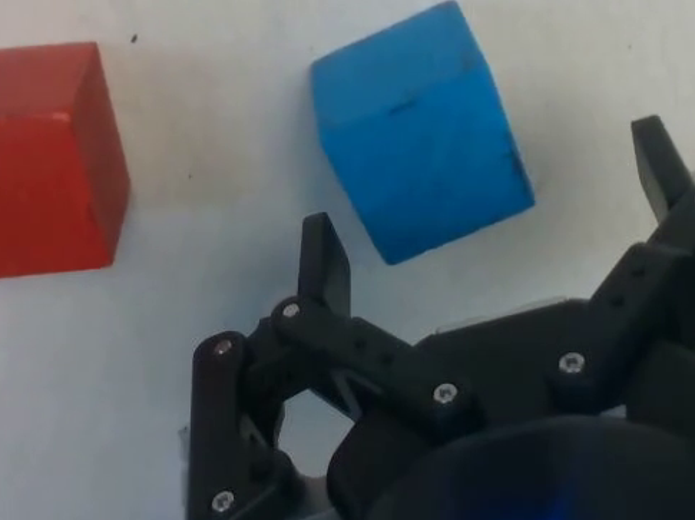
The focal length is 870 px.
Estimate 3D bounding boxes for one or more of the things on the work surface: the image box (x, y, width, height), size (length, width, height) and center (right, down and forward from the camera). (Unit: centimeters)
blue cube: [311, 1, 224, 263]; [4.8, 4.7, 5.1]; [2.1, -4.0, 26.2] cm

